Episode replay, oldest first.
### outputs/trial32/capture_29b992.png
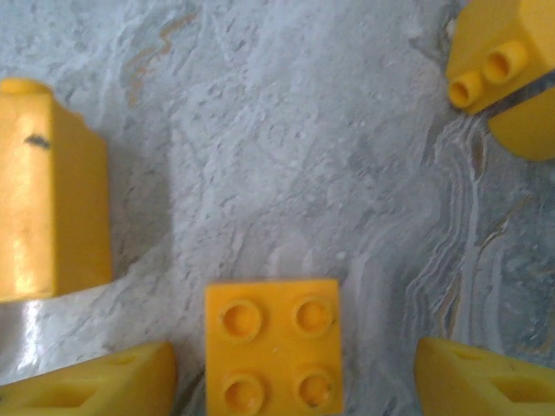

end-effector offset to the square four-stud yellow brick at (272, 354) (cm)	left: 0.5, up: 0.9, back: 0.8
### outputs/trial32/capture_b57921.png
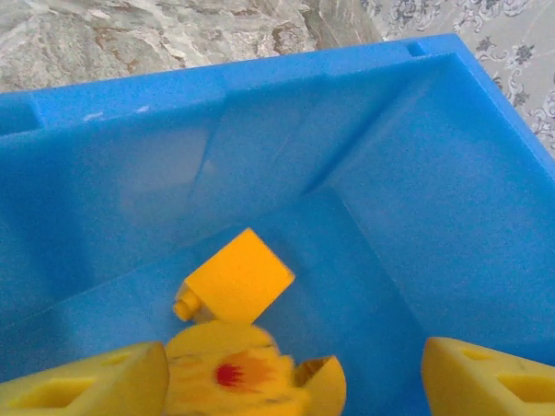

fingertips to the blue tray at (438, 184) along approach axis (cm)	10.2
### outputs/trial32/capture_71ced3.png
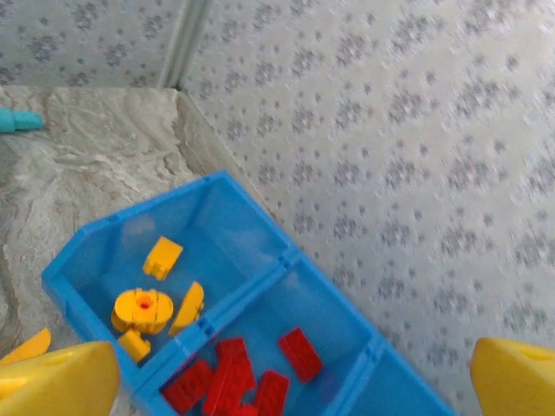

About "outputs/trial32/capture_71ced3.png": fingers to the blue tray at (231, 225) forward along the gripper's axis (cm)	39.4
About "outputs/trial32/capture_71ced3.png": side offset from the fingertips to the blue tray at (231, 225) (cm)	left: 8.6
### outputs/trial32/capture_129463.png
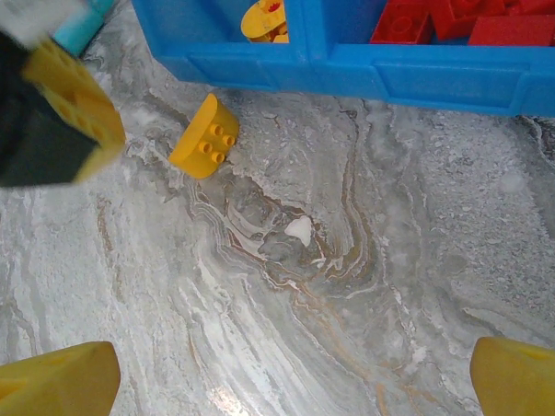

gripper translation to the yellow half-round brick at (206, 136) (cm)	left: 6.5, up: 1.4, forward: 20.5
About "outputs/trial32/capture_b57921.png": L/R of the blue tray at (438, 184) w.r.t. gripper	right
